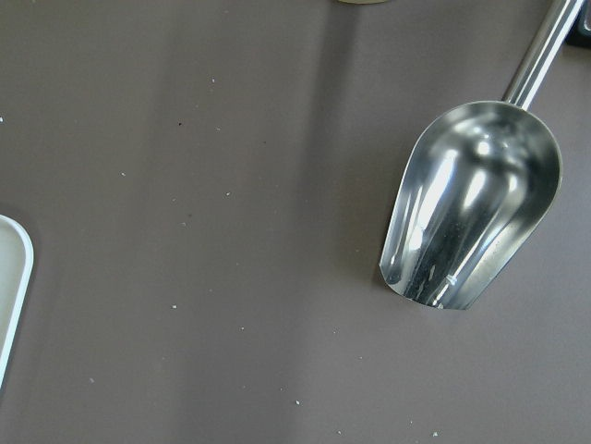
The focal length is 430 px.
Q: What's the depth of the surface at (526,403) in this frame (inches)?
A: Looks like 12.1 inches.
Q: Estimate the real-world distance between the metal scoop at (471,204) and the surface at (150,118). (in inches)
A: Looks like 9.9 inches.
Q: Depth check: is the metal scoop at (471,204) in front of the surface at (150,118) from the camera's point of view? Write 1 for yes and 0 for no.
A: 1
Q: Checking: how far is the surface at (44,85) from the surface at (368,209) (inches)?
A: Roughly 11.1 inches.
Q: How far into the scene is the surface at (484,160), counting from the camera (inches)?
A: Estimated at 11.5 inches.
